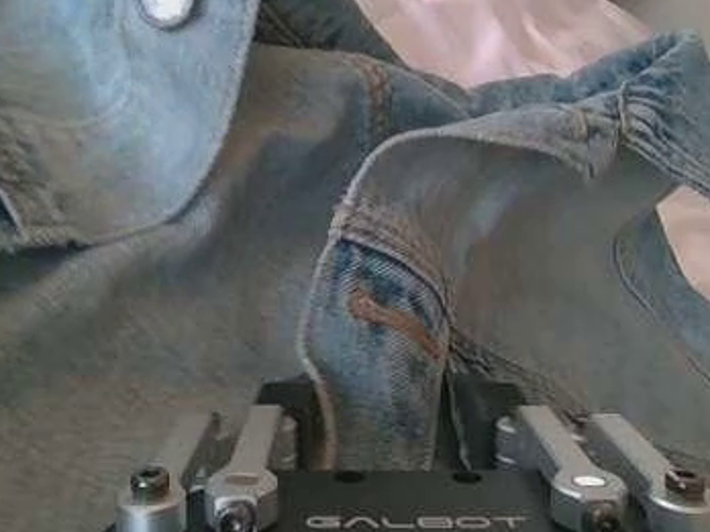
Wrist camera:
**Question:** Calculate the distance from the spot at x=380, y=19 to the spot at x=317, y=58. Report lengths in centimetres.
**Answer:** It's about 23.6 centimetres.

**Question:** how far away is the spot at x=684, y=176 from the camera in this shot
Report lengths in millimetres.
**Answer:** It's about 288 millimetres away.

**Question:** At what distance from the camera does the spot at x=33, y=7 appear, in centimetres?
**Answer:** It's roughly 24.3 centimetres from the lens.

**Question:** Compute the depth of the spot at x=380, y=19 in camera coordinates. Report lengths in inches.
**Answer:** Roughly 19.4 inches.

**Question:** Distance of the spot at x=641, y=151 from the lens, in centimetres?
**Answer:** 28.9 centimetres.

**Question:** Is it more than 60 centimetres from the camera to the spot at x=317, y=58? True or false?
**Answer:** false

